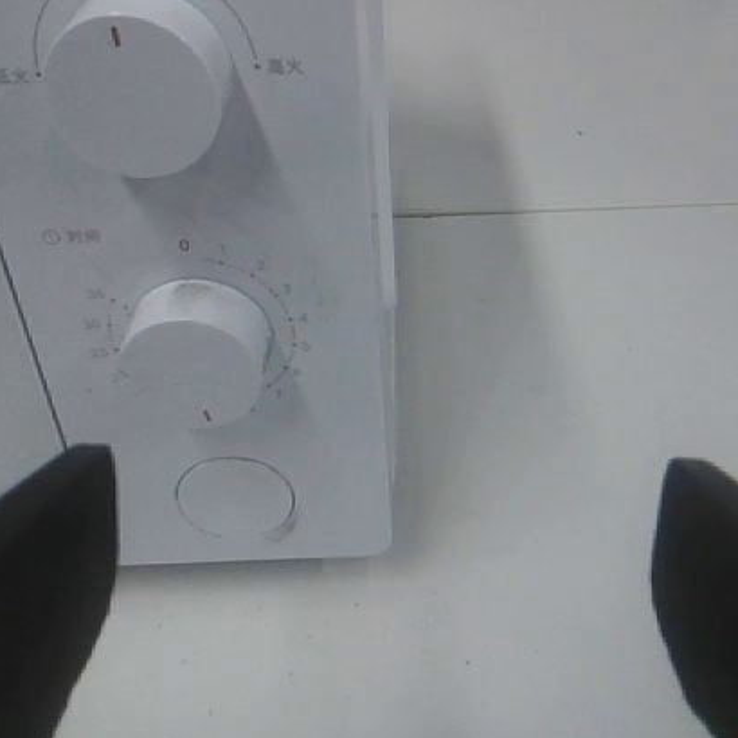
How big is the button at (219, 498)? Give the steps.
Physical span ≈ 3.6 cm
Opposite edges: (175, 498), (294, 498)
Apparent span = 294 − 175 = 119 px
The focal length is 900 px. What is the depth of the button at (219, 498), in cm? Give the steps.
Distance from the camera = focal length × physical span ÷ apparent span = 900 × 3.6 ÷ 119 = 27.2 cm
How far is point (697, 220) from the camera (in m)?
0.494
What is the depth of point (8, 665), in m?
0.084
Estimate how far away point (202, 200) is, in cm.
21.8
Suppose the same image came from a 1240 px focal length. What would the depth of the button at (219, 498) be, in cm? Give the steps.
Distance from the camera = focal length × physical span ÷ apparent span = 1240 × 3.6 ÷ 119 = 37.5 cm
